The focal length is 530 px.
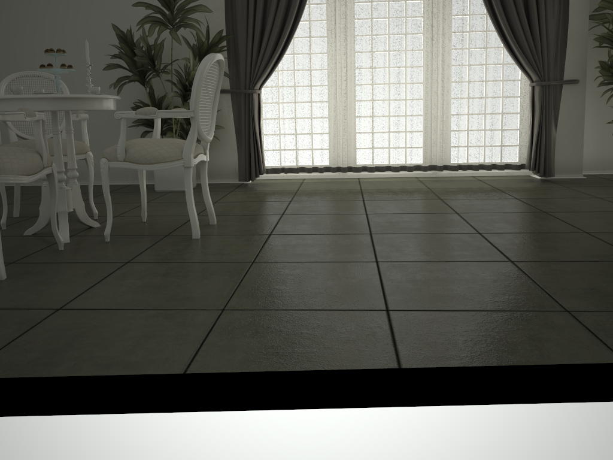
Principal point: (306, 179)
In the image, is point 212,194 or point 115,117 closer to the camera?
point 115,117

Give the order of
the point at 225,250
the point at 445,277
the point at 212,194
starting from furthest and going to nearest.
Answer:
1. the point at 212,194
2. the point at 225,250
3. the point at 445,277

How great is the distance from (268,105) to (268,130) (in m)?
0.25

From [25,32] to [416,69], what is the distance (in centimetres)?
408

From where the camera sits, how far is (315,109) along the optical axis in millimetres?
5401

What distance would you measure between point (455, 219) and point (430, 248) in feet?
2.60

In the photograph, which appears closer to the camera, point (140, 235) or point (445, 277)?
point (445, 277)

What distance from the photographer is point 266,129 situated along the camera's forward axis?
5.38m

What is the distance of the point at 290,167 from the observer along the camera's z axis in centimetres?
545

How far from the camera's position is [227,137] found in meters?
5.52

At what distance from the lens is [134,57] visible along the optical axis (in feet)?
15.2

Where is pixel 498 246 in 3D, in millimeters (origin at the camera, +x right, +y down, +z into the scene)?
(984, 340, 2701)

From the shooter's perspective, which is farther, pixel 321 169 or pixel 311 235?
pixel 321 169

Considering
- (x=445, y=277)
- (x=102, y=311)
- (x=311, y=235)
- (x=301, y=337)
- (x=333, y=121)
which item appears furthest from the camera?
(x=333, y=121)

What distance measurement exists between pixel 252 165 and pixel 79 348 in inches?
143

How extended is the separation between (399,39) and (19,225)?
3676 mm

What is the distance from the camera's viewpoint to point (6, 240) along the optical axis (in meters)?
3.10

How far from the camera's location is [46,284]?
7.36 ft

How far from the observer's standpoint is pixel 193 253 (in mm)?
2701

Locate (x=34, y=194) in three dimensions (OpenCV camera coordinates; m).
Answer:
(-2.59, 0.14, 5.04)

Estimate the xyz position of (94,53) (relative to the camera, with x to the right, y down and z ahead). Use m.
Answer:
(-2.21, -1.32, 5.51)

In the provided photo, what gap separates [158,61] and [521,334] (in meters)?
4.00

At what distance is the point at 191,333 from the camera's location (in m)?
1.70
